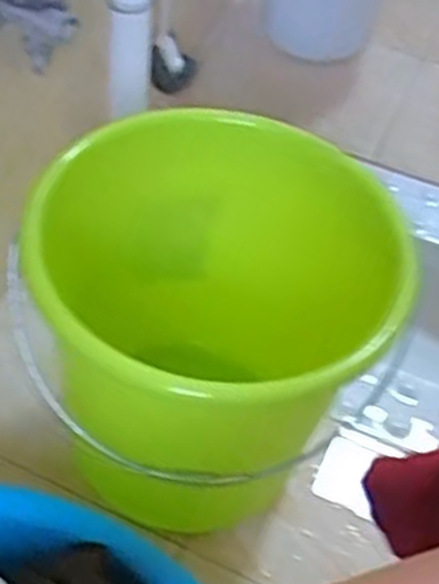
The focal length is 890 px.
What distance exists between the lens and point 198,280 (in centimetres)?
91.3

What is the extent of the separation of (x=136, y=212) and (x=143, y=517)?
0.965 ft

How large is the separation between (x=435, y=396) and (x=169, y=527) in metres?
0.343

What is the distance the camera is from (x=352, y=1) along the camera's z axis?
1.230 meters

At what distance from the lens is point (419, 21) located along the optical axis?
1.362m

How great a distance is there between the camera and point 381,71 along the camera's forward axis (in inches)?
51.55

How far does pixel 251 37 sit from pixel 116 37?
349 mm

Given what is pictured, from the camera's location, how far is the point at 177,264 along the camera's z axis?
900mm

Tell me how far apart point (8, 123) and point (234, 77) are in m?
0.499

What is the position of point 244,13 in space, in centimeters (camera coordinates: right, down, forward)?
(3.5, -39.7, 126.9)

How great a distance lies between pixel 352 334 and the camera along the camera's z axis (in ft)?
3.086

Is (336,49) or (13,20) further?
(336,49)

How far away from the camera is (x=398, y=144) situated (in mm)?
1394

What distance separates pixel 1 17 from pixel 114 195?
19.0 centimetres

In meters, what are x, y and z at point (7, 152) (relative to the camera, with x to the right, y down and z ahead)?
(-0.214, -0.141, 0.879)

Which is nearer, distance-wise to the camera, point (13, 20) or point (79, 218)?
point (13, 20)

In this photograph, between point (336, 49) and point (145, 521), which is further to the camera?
point (336, 49)

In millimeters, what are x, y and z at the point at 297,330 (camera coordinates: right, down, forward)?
(81, 40, 942)

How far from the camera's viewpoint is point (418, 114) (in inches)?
53.10

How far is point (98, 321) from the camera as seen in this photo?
95.3 centimetres

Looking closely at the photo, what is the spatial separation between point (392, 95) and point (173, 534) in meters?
0.776

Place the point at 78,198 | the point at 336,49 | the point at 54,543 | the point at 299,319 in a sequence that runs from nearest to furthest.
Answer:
1. the point at 54,543
2. the point at 78,198
3. the point at 299,319
4. the point at 336,49

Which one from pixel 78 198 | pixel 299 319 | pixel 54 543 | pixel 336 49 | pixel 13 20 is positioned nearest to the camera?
pixel 54 543
